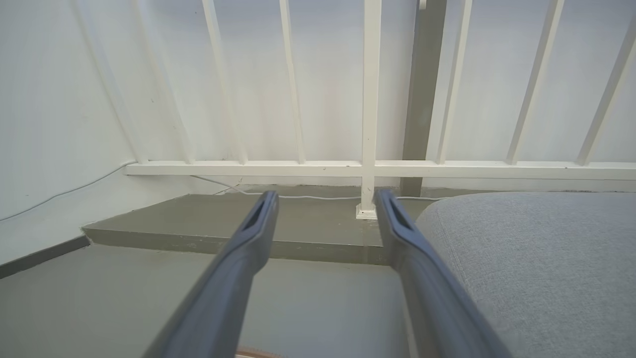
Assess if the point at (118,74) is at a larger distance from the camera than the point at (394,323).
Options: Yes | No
Yes
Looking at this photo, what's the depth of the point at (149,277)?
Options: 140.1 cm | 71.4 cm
71.4 cm
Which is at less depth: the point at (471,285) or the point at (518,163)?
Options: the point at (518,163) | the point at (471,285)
the point at (471,285)
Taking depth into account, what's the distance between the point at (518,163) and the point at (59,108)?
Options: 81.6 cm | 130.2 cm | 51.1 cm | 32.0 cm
130.2 cm
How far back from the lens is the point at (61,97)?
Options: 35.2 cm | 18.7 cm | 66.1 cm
66.1 cm
